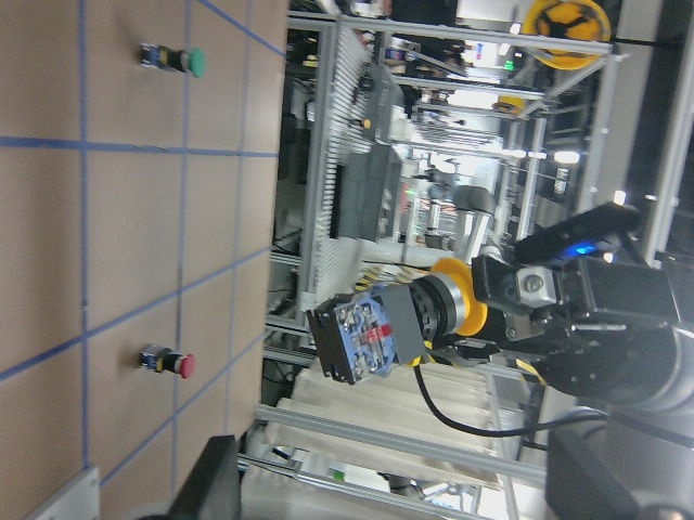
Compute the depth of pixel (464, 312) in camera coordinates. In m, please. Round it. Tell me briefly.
0.31 m from the camera.
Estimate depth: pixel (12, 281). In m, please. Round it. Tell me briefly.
Looks like 0.52 m.
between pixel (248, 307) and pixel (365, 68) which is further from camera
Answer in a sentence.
That's pixel (365, 68).
